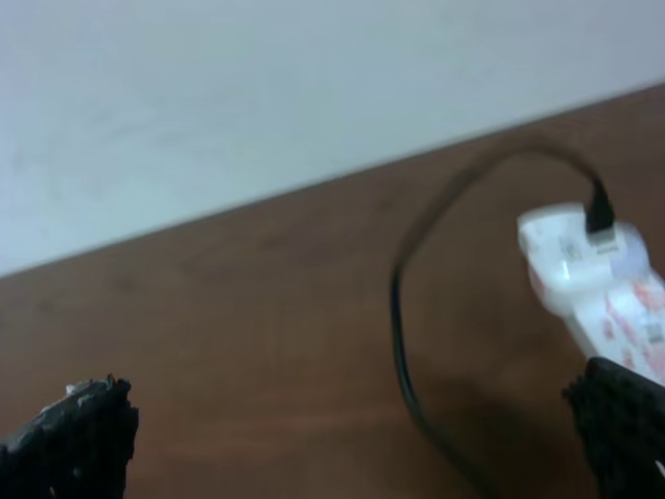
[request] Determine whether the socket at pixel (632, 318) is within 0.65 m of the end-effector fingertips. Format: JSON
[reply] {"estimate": true}
